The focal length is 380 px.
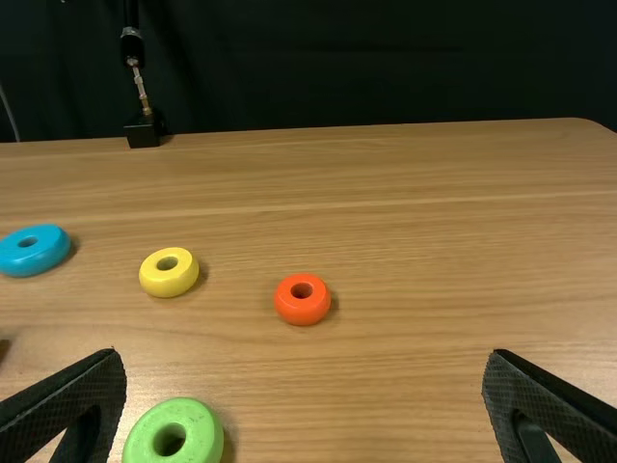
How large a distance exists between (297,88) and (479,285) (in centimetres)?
46.9

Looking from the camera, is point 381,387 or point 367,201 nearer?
point 381,387

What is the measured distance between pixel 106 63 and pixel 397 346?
66.0cm

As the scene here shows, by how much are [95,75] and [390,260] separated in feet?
2.014

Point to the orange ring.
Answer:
(301, 298)

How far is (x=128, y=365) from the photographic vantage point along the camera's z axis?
0.861 feet

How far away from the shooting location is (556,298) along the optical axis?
0.296 m

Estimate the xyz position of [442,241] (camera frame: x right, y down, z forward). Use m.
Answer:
(0.134, 0.008, 0.359)

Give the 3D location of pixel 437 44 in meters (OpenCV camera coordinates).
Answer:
(0.216, -0.302, 0.595)

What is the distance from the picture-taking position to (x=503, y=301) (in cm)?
29.6

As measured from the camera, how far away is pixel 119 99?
2.189ft

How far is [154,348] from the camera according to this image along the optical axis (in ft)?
0.895

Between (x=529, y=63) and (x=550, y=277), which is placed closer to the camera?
(x=550, y=277)

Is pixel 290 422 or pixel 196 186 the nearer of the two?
pixel 290 422

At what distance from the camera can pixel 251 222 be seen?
39.7cm

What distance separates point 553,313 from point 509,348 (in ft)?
0.185

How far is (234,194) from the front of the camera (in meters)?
0.446

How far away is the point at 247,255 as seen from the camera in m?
0.354
